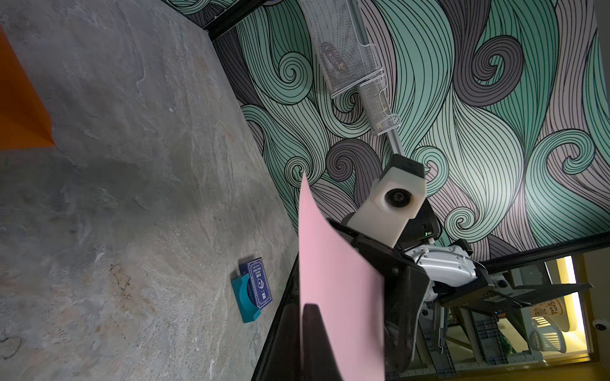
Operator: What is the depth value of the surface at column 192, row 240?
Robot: About 34.7 centimeters from the camera.
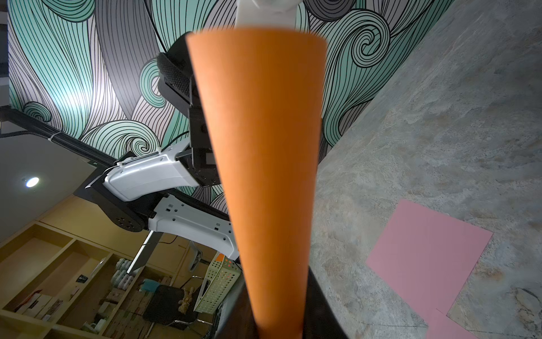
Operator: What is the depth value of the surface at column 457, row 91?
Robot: About 32.4 centimeters from the camera.
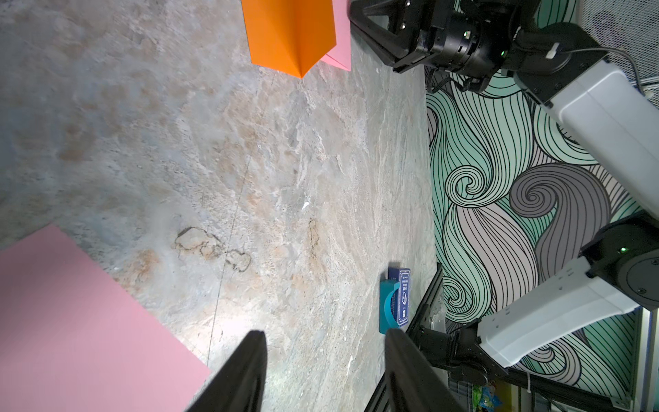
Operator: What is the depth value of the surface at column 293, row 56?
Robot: About 22.3 centimeters from the camera.
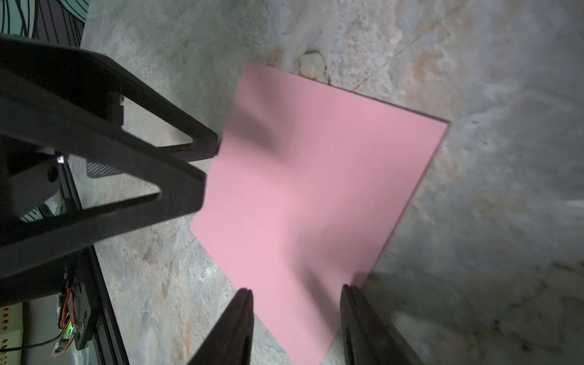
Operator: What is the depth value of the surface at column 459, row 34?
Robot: About 7.7 centimeters from the camera.
